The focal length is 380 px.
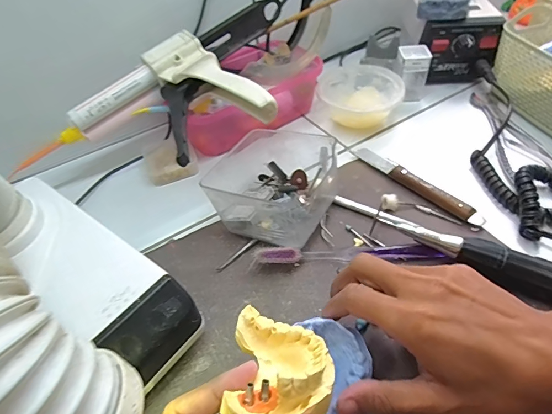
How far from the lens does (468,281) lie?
0.236 meters

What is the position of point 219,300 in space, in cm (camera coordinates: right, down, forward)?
(-4.7, 7.8, 31.9)

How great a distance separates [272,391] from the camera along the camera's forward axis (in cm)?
18.4

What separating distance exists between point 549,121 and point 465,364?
13.81 inches

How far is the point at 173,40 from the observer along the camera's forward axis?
39.6 centimetres

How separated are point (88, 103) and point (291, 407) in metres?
0.337

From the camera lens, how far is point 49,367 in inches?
5.36

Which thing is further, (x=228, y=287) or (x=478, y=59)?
(x=478, y=59)

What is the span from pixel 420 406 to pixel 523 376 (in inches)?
2.19

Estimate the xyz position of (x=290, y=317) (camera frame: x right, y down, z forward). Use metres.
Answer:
(0.011, 0.088, 0.305)

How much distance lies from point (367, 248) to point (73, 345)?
0.830 ft

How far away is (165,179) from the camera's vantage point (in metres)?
0.425

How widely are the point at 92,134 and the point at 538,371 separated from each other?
411mm

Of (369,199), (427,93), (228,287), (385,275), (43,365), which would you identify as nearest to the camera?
(43,365)

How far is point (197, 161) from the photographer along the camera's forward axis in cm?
43.8

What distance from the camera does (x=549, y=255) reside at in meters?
0.339

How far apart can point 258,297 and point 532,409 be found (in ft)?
0.632

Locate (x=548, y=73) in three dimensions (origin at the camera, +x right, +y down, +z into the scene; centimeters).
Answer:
(29.2, -14.3, 40.9)

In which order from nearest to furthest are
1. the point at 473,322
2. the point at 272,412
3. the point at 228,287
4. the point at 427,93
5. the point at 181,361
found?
1. the point at 272,412
2. the point at 473,322
3. the point at 181,361
4. the point at 228,287
5. the point at 427,93

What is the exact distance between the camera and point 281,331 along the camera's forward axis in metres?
0.220

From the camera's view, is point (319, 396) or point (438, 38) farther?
point (438, 38)

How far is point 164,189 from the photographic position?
0.422m

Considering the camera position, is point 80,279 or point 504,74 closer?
point 80,279
